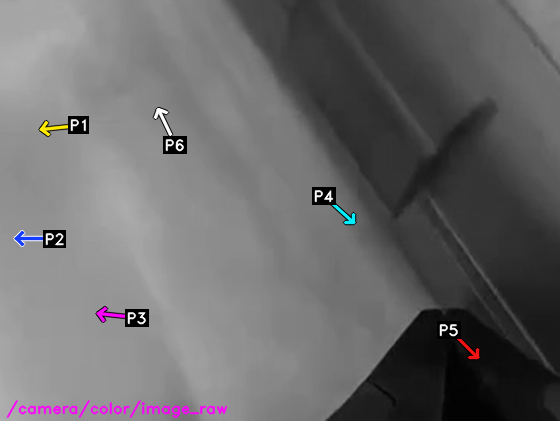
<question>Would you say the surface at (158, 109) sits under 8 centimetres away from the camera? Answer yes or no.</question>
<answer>No</answer>
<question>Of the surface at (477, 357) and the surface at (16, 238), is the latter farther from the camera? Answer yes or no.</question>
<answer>Yes</answer>
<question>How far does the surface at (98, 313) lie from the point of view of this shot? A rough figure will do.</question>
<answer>Approximately 12 centimetres</answer>
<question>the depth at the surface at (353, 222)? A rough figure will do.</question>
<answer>Approximately 13 centimetres</answer>
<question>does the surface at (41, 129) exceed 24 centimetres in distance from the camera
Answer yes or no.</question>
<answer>No</answer>
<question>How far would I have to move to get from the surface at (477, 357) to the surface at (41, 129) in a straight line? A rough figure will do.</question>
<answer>Approximately 11 centimetres</answer>
